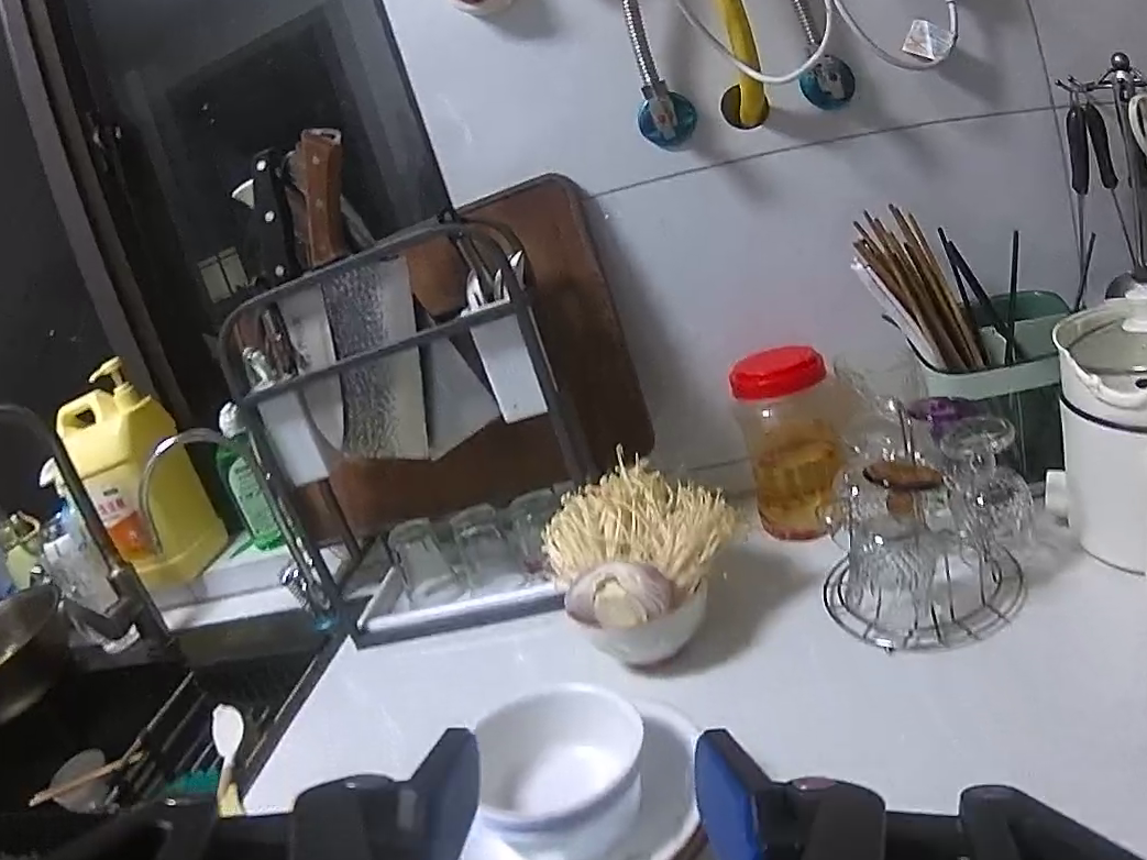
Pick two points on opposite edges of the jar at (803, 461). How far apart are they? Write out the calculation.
Real span ≈ 18.3 cm
Endpoints: (778, 348), (820, 536)
Span in pixels = sqrt((820 - 778)^2 + (536 - 348)^2) = 193 px
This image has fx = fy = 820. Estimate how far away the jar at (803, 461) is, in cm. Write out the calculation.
Depth = focal length * real span / span in pixels = 820 * 18.3 / 193 = 77.8 cm
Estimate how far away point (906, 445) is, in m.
0.60
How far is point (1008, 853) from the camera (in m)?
0.07
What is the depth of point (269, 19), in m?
0.79
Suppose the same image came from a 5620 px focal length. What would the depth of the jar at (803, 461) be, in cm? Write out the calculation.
Depth = focal length * real span / span in pixels = 5620 * 18.3 / 193 = 532.9 cm
